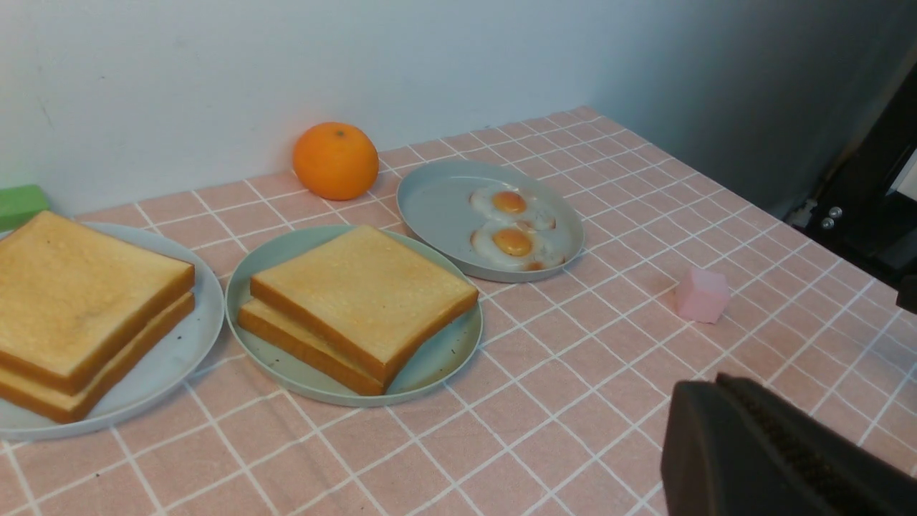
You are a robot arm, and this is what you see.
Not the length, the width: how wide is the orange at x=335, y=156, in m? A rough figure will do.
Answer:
Roughly 0.08 meters
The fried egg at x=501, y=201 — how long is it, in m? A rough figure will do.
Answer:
Roughly 0.10 meters
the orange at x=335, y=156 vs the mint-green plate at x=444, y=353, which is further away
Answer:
The orange
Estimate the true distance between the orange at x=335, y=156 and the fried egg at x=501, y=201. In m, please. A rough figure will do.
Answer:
Roughly 0.20 meters
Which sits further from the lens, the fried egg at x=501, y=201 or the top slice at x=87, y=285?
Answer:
The fried egg
